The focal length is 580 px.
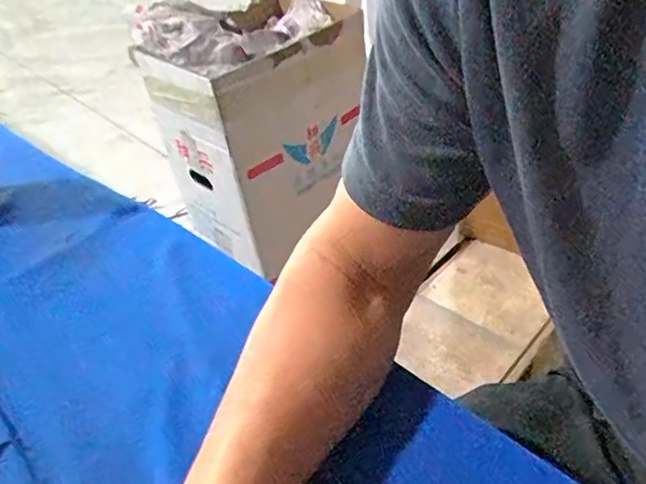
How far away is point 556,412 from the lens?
0.46 metres

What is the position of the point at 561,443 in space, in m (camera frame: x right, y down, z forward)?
(0.186, 0.157, 0.440)

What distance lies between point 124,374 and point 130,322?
0.06m

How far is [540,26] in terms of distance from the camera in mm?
235

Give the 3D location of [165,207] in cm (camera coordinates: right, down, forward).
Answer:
(-51.8, -11.2, 191.4)

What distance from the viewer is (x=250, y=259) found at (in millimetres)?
1359

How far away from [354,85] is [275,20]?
0.24 meters

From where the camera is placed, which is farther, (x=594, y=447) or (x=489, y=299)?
(x=489, y=299)

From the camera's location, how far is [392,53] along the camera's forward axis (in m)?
0.30

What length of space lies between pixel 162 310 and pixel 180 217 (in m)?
1.30

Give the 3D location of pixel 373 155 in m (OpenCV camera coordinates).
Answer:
(0.029, -0.049, 0.328)

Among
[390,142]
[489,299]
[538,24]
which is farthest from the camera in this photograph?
[489,299]

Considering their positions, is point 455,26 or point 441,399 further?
point 441,399

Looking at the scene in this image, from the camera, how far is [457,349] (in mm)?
1107

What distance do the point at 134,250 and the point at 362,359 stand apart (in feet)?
1.08

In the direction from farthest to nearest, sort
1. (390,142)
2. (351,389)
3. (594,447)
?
(594,447) → (351,389) → (390,142)

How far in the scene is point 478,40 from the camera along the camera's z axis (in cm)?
25.6

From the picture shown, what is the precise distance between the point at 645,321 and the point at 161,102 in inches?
44.25

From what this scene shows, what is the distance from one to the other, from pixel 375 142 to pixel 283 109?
2.684ft

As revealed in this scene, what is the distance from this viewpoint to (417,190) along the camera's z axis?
1.073ft

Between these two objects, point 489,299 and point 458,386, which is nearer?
point 458,386

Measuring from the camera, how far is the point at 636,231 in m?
0.24

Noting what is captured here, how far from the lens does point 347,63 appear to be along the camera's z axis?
3.914 ft
